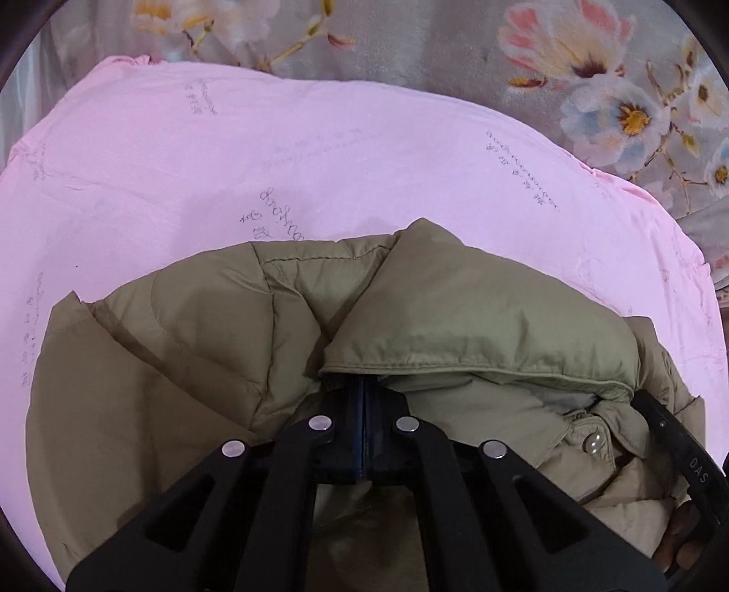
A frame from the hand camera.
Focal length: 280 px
1. How much greater is the camera distance to the surface at x=361, y=105 than to the pink sheet seen at x=319, y=150 in millimetres? Leave out the unit.
39
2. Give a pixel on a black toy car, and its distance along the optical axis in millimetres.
not in view
3. farther from camera: the surface at x=520, y=166 than the surface at x=189, y=244?
yep
